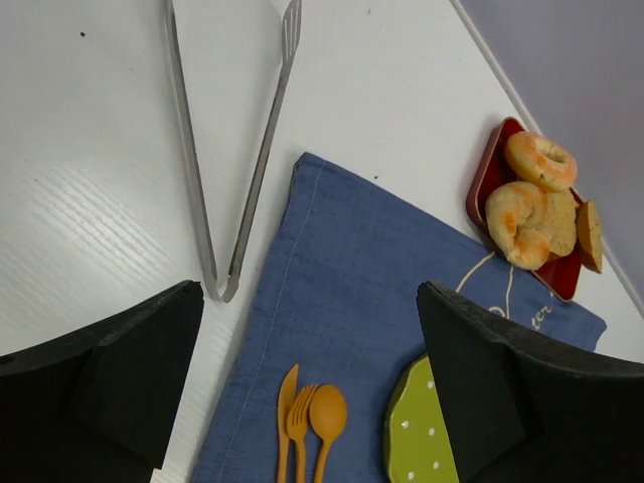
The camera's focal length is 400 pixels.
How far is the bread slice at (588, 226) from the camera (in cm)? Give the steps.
Actual span ≈ 9.7 cm
Edges: (587, 201), (591, 269)
Span in the image = √((591 - 587)² + (269 - 201)²) = 68 px
Distance from the camera = focal length · actual span / span in the image = 400 · 9.7 / 68 = 57.1 cm
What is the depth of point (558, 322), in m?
0.538
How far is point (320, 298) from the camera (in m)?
0.350
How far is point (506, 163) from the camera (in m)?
0.511
